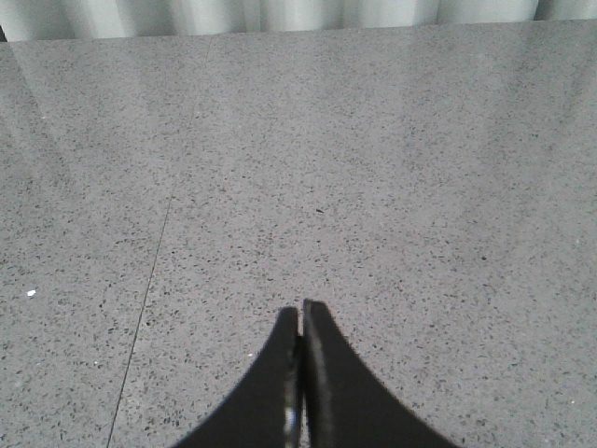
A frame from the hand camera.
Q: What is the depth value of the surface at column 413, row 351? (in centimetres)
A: 27.8
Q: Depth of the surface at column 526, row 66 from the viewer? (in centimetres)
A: 54.0
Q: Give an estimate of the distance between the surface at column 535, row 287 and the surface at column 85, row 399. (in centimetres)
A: 28.8
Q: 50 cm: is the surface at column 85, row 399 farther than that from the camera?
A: No
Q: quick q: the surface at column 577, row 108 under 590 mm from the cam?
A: Yes
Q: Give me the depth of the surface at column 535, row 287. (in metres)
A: 0.310
